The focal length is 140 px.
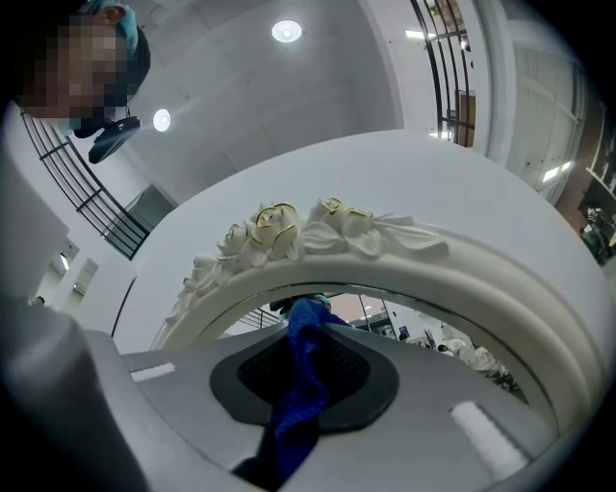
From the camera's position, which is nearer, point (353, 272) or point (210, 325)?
point (353, 272)

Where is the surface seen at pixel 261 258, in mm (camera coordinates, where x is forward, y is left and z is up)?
(133, 44, -9)

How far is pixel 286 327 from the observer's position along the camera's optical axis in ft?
0.312

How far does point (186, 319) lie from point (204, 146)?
4383 millimetres

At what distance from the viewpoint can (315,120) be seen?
8.746ft

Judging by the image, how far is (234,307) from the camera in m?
0.157

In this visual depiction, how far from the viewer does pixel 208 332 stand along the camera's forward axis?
0.504 feet

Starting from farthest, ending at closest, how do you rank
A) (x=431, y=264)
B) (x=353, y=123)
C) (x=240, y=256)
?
(x=353, y=123), (x=240, y=256), (x=431, y=264)

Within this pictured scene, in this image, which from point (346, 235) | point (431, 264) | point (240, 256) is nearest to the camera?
point (431, 264)

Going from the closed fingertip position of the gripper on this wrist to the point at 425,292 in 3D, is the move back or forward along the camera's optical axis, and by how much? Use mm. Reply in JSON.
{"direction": "back", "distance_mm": 26}

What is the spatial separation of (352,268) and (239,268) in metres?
0.109

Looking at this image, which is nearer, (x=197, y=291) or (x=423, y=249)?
(x=423, y=249)

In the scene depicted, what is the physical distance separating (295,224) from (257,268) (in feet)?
0.184

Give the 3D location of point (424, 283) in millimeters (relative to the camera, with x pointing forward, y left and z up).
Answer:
(78, -75, -22)

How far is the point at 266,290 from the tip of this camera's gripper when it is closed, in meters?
0.057

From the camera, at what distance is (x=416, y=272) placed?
7.9cm

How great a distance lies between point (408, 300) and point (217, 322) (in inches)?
8.21

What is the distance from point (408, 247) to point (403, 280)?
0.022m

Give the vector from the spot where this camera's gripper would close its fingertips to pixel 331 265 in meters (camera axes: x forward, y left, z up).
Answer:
(0.006, -0.025, 0.041)

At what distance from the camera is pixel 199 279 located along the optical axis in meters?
0.145

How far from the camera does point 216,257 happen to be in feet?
0.490

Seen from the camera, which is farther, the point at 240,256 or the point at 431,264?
the point at 240,256

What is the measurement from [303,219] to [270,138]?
3973 mm

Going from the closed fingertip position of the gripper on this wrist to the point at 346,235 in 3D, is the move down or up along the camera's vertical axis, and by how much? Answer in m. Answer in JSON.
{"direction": "up", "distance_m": 0.063}

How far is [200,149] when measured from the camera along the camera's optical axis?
8.898 ft

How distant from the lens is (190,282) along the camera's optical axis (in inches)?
5.73

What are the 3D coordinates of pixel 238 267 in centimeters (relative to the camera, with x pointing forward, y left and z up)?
(13.9, 7.1, -1.8)
